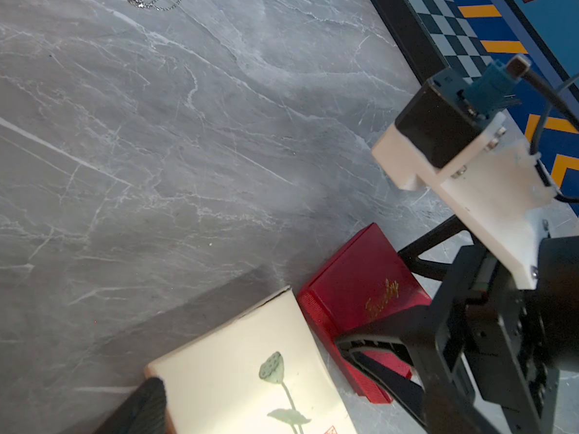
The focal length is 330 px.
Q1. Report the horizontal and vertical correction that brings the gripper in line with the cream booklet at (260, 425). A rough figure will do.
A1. Roughly 1 in left and 3 in down.

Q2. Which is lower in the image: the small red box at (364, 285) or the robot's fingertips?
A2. In the image, the robot's fingertips appear lower than the small red box at (364, 285).

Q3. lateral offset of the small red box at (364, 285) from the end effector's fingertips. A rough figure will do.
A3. About 2 in right, I think.

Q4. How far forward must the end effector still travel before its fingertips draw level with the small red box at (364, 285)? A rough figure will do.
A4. About 5 in.

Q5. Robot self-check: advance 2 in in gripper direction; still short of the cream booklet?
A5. no

